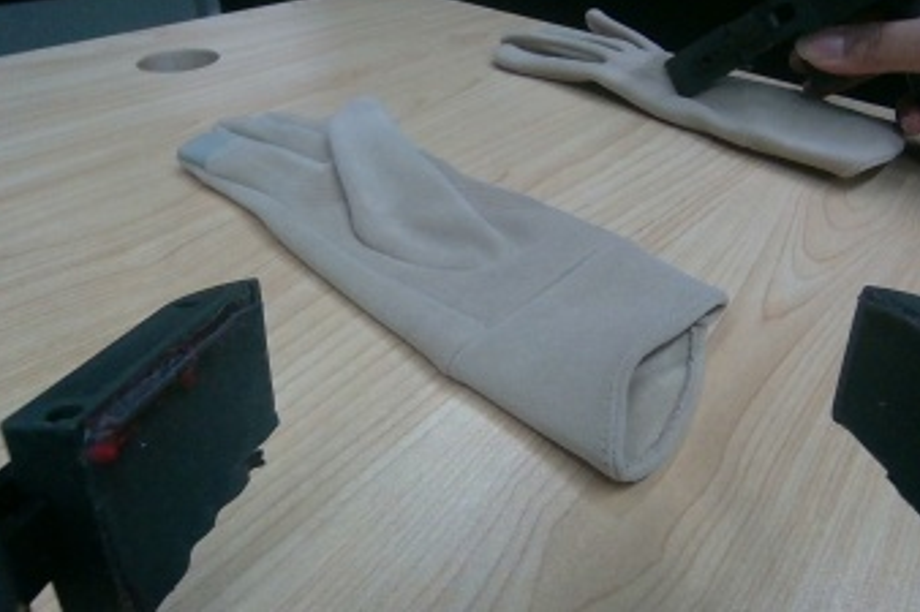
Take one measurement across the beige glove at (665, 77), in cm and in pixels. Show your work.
Physical size ≈ 22.9 cm
Edges: (531, 33), (898, 154)
Size in the image = sqrt((898 - 531)^2 + (154 - 33)^2) = 386 px
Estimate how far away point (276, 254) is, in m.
0.218
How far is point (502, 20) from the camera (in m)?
0.480
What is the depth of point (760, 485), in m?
0.147
